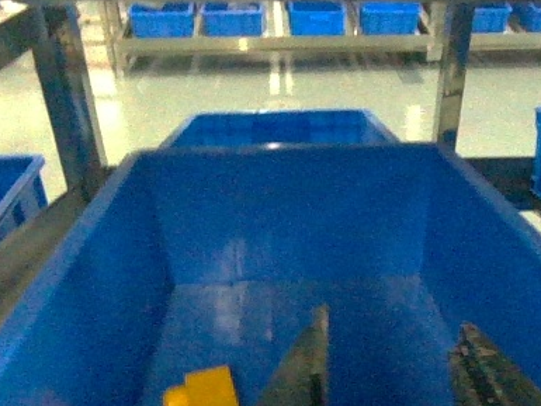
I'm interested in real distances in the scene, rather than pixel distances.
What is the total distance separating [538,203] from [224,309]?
0.697 meters

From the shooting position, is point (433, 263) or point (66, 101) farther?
point (66, 101)

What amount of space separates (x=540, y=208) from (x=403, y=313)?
0.575 metres

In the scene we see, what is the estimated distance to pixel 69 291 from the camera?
1.295 ft

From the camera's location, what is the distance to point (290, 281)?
0.692 m

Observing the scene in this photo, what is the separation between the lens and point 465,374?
0.277 feet

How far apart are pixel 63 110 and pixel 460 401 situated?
3.298 feet

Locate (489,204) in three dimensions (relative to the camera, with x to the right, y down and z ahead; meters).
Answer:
(0.188, 0.001, 0.466)

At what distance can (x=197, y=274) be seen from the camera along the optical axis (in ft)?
2.265

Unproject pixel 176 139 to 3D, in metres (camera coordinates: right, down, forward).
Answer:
(-0.137, -0.094, 0.864)

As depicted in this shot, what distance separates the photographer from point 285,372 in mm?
85

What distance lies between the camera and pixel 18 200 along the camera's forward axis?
1.066m

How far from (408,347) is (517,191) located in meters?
0.637

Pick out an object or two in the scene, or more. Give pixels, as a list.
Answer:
- blue bin [87, 292]

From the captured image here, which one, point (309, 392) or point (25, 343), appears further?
point (25, 343)

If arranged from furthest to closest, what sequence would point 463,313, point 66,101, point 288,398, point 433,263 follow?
point 66,101
point 433,263
point 463,313
point 288,398

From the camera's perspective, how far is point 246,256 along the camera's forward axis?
2.241 feet

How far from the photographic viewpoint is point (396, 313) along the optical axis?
614 mm
